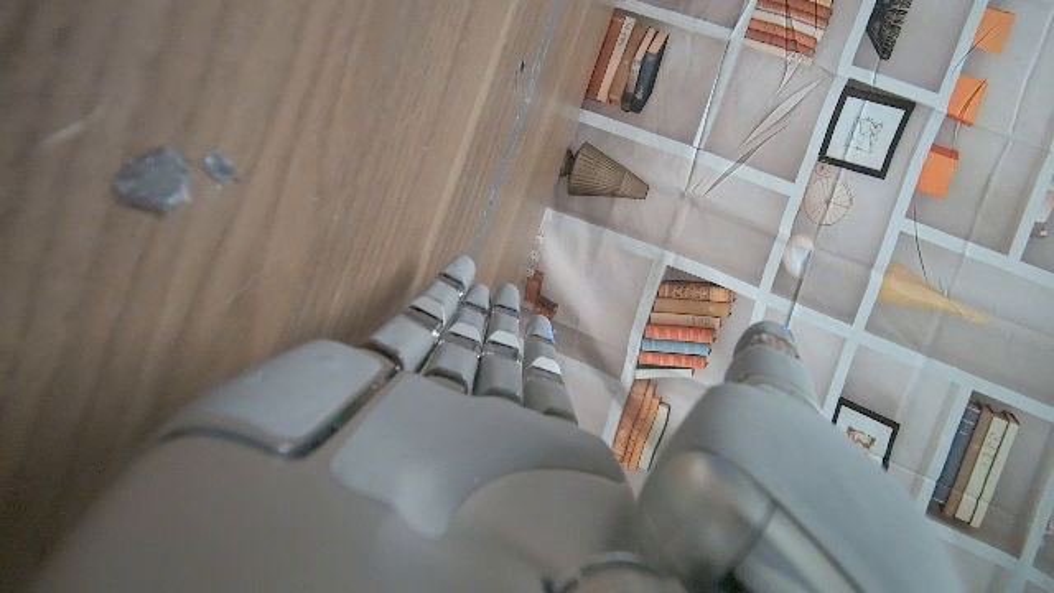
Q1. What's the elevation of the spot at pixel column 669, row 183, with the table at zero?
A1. 15.8cm

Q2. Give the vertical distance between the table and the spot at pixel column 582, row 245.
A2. 6.6cm

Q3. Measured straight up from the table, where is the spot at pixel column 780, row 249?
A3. 33.8cm

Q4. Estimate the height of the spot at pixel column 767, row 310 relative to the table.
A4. 35.0cm

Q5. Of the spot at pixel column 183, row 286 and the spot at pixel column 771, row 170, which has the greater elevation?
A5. the spot at pixel column 771, row 170

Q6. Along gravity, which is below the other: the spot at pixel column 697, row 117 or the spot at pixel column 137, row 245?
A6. the spot at pixel column 137, row 245

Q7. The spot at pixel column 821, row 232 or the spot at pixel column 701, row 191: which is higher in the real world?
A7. the spot at pixel column 821, row 232

